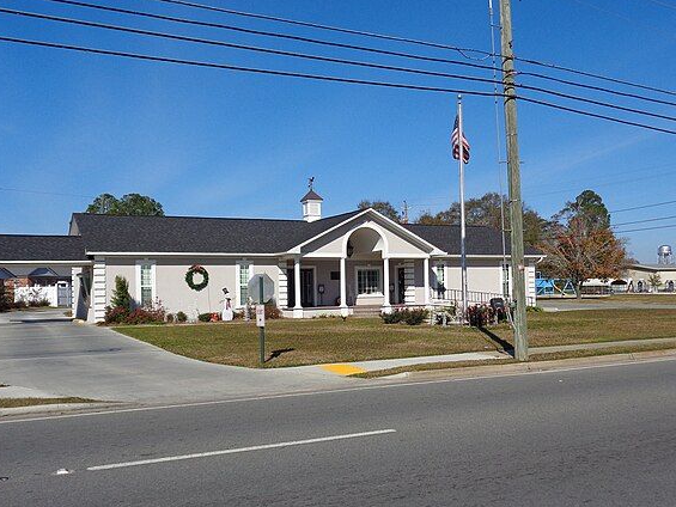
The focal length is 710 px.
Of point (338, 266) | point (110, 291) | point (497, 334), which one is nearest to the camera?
point (497, 334)

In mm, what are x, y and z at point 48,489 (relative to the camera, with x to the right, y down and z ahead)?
(-2618, 2149, 6580)

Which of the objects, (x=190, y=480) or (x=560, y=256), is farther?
(x=560, y=256)

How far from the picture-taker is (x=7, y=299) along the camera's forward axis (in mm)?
55681

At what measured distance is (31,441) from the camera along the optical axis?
28.8ft

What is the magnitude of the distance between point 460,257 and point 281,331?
644 inches

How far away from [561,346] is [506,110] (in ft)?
22.6

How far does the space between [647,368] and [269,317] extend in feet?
72.7

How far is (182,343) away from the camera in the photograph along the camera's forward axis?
2209 centimetres

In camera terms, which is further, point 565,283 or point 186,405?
point 565,283

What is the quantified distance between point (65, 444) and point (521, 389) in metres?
7.26

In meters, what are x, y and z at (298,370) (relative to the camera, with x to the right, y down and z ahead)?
(-0.85, 2.54, 15.41)

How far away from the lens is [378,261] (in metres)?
38.9

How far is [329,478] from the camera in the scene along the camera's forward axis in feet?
21.6

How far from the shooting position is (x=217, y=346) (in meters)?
21.0

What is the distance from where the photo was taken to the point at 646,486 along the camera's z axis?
6058 millimetres

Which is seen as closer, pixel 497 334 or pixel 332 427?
pixel 332 427

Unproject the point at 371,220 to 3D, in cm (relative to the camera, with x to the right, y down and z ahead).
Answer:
(172, -165, 3588)

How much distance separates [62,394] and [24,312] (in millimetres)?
41349

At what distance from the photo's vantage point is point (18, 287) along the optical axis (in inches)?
2585

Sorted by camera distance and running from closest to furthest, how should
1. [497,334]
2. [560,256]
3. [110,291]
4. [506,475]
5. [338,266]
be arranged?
[506,475], [497,334], [110,291], [338,266], [560,256]

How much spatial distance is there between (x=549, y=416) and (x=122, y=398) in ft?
23.1

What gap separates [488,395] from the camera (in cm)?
1146
